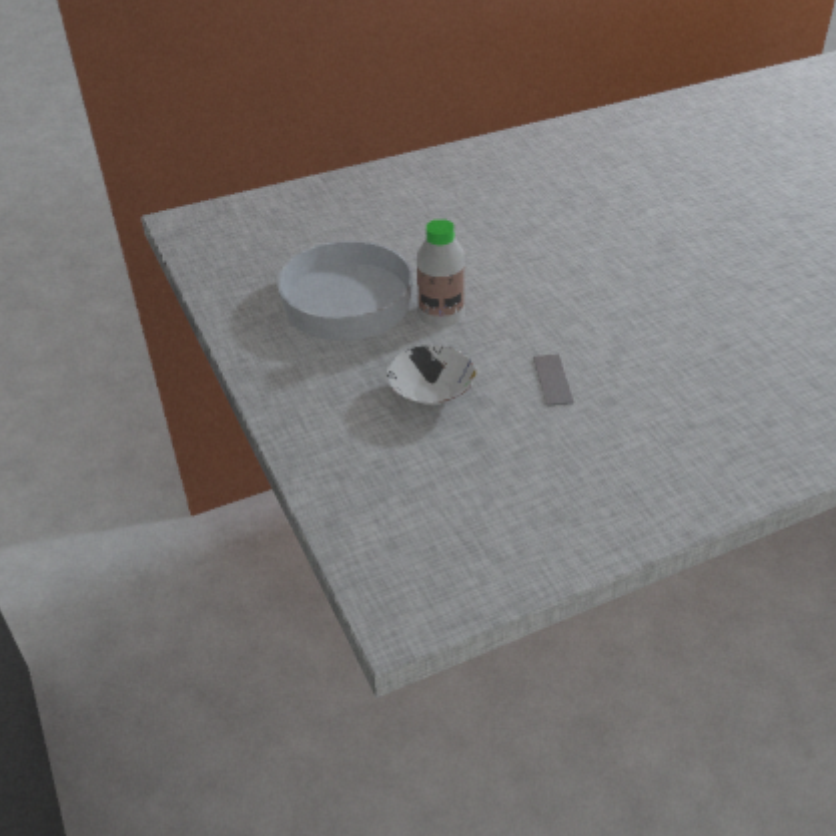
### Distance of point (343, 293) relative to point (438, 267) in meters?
0.14 meters

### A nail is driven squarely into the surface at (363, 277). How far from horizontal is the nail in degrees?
90°

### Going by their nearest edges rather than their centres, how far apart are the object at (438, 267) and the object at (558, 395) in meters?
0.10 meters

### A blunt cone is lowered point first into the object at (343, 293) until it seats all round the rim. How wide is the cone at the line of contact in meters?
0.14 meters

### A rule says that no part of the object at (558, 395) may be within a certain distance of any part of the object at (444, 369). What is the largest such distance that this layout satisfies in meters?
0.07 meters

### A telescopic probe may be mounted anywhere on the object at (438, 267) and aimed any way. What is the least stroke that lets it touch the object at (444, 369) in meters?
0.07 meters

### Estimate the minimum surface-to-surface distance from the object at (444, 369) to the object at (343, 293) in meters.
0.07 meters

